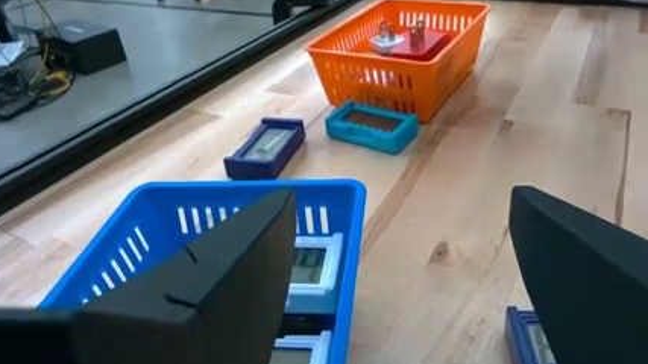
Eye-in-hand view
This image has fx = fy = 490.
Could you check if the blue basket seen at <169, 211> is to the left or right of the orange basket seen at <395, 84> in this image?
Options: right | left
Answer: left
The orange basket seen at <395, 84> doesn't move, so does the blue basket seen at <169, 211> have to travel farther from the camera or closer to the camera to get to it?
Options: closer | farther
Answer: farther
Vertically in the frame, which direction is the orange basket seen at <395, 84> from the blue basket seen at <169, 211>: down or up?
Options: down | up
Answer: up
